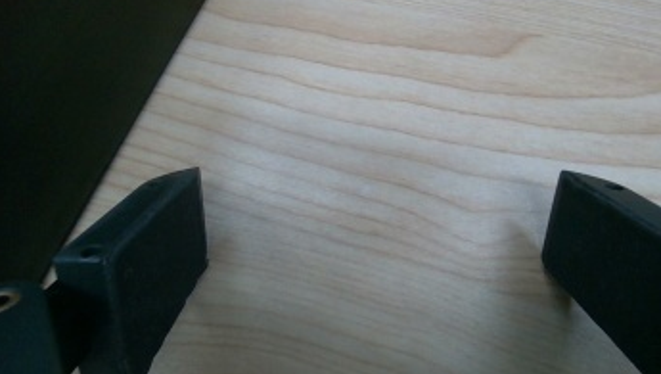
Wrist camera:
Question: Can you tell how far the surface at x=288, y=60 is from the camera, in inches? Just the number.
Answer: 5.0

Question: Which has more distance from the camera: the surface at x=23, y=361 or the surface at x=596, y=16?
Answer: surface at x=596, y=16

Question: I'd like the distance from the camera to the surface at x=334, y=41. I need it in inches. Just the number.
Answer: 5.2

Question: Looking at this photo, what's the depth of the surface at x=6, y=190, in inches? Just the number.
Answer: 3.2

